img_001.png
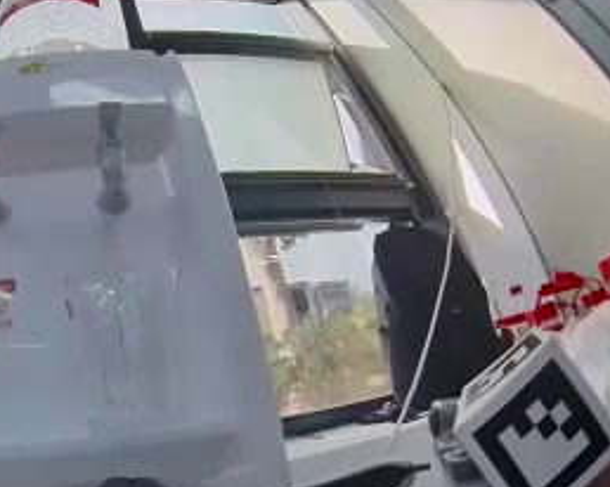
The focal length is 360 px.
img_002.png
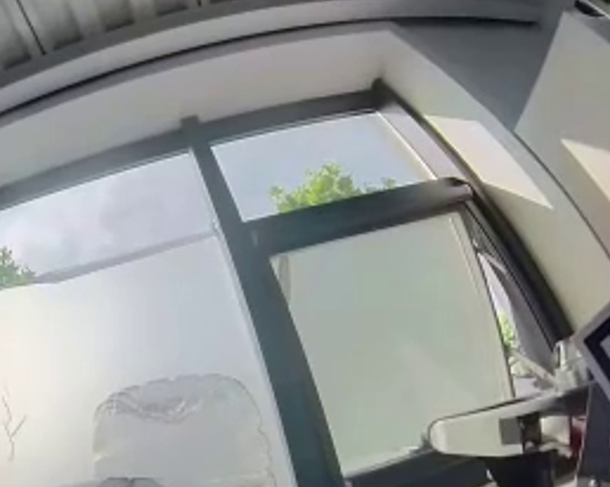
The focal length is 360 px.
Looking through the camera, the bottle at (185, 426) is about 1.2 ft away.
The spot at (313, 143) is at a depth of 5.5 ft.
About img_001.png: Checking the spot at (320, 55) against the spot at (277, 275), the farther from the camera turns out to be the spot at (320, 55).
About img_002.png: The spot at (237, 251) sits 3.7 ft from the camera.
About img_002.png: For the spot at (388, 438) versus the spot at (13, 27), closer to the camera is the spot at (388, 438).
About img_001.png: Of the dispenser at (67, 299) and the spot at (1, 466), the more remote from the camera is the dispenser at (67, 299).
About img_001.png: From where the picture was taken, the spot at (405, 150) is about 4.9 ft away.
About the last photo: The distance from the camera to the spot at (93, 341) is 3.1 ft.
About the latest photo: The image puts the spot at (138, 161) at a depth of 4.7 ft.
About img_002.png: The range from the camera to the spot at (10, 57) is 3.8 ft.
